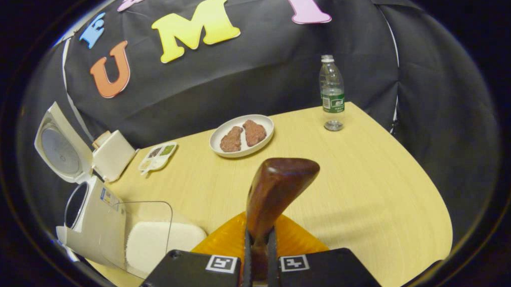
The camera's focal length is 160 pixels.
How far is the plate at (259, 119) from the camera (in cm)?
49.7
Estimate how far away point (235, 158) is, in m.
0.42
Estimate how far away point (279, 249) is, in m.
0.08
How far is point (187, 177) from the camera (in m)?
0.41
